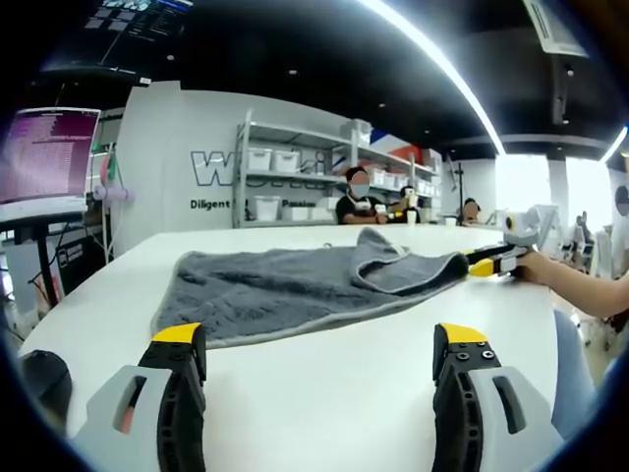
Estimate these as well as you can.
Tell me the distance from the camera to the spot at (466,147).
A: 21.29 metres B: 4.24 metres C: 7.26 metres D: 12.44 metres
Answer: B
Is the spot at (443,82) farther from the camera than the spot at (256,394)?
A: No B: Yes
Answer: B
The spot at (178,155) is how far from the camera?
A: 1.08 metres B: 2.08 metres
Answer: B
Depth reading at the spot at (207,142)?
A: 2.29 metres B: 1.09 metres C: 4.79 metres
Answer: A
What is the depth value of the spot at (456,101)?
A: 0.53 metres B: 1.14 metres C: 5.21 metres D: 2.43 metres
Answer: D
